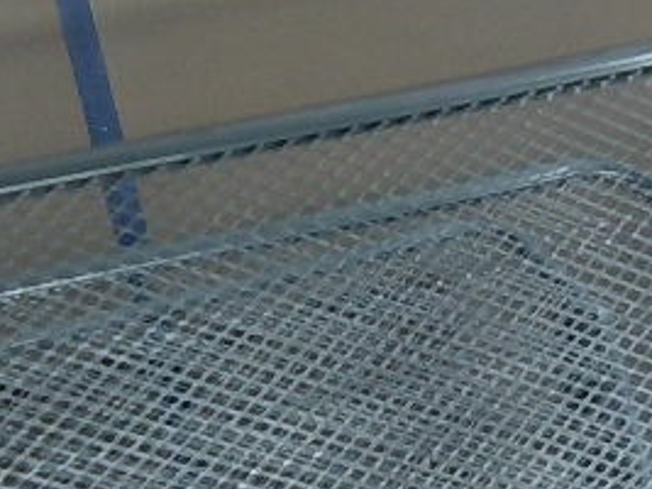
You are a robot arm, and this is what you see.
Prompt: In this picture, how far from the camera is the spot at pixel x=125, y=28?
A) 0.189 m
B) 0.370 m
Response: B) 0.370 m

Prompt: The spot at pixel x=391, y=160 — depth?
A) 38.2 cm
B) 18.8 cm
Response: A) 38.2 cm

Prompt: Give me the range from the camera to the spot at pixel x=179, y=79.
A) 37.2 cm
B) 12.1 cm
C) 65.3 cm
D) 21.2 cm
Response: A) 37.2 cm

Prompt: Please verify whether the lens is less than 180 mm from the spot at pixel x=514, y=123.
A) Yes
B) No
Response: B) No

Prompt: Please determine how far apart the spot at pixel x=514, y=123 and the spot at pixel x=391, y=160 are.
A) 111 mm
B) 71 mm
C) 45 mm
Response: C) 45 mm

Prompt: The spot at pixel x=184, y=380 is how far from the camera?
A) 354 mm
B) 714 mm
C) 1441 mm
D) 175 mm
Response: A) 354 mm

